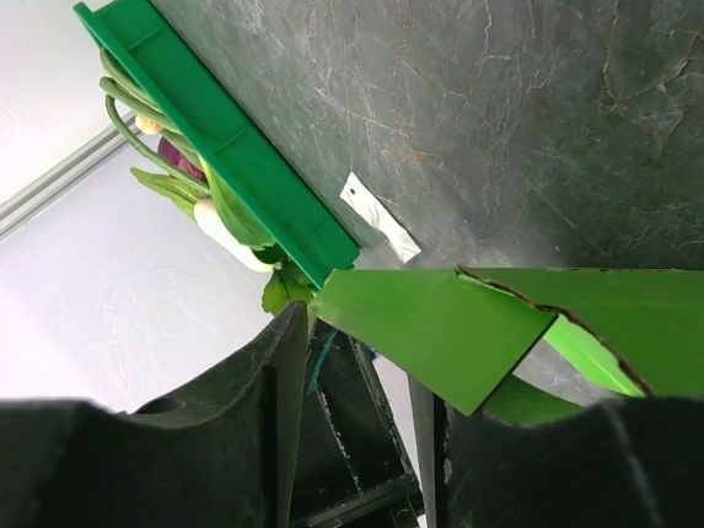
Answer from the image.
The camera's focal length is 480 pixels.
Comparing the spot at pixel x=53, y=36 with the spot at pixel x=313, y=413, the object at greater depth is the spot at pixel x=53, y=36.
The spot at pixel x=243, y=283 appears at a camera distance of 782 mm.
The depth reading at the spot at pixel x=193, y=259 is 781 mm.
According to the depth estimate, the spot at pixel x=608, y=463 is 36 mm from the camera.
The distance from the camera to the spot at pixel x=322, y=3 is 218 mm.
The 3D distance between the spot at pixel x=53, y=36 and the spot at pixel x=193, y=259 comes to 354 mm.
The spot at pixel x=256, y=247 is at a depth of 505 mm.
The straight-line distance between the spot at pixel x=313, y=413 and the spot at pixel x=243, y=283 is 599 mm.
